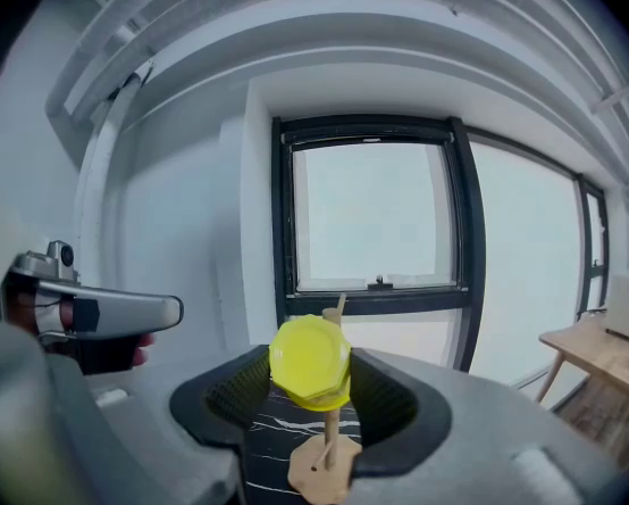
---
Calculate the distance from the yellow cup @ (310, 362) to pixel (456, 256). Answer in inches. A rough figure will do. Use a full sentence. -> The segment joining the yellow cup @ (310, 362) and pixel (456, 256) has a length of 36 inches.
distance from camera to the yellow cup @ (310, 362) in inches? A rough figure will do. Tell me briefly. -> The depth at the yellow cup @ (310, 362) is 3 inches.
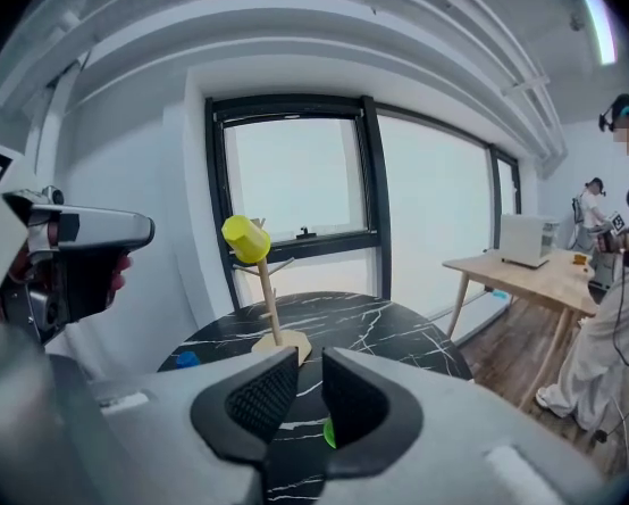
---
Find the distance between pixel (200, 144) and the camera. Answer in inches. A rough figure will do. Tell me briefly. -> The camera sees pixel (200, 144) at a depth of 25 inches.
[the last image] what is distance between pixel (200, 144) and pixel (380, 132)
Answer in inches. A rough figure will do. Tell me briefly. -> The Euclidean distance from pixel (200, 144) to pixel (380, 132) measures 42 inches.
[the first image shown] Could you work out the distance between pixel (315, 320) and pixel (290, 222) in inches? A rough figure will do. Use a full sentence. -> The direct distance between pixel (315, 320) and pixel (290, 222) works out to 27 inches.
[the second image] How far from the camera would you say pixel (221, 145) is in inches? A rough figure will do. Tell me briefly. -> Along the camera's viewing axis, pixel (221, 145) is 30 inches out.
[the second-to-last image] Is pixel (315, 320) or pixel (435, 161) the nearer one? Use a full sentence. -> Comparing how far pixel (315, 320) and pixel (435, 161) are from the camera, the nearer is pixel (315, 320).
